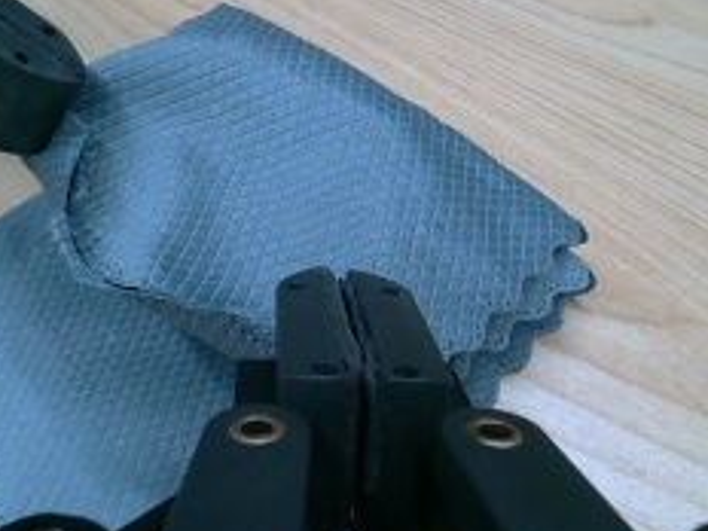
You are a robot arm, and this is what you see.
Operator: From the camera, how far is pixel <605, 22>? Report lengths in cm. Round it.
Robot: Roughly 23 cm.
Operator: I'd like to know which is nearer the camera: pixel <431, 218> or pixel <520, 337>.
Robot: Pixel <431, 218>.
Operator: For this image, is pixel <547, 62> less than 30 cm away from the camera? Reply YES or NO.
Robot: YES.
